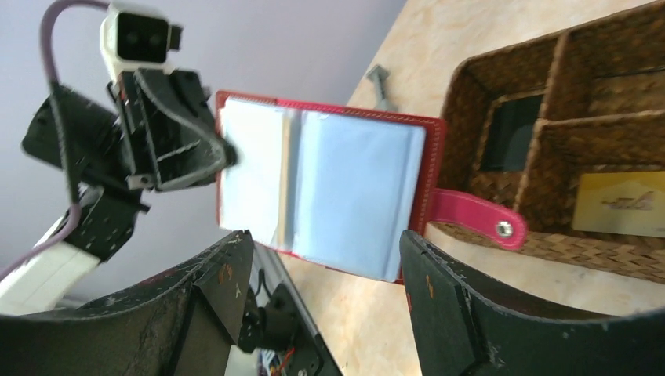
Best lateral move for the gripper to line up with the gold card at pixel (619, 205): right.
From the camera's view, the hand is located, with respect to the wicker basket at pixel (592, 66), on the left.
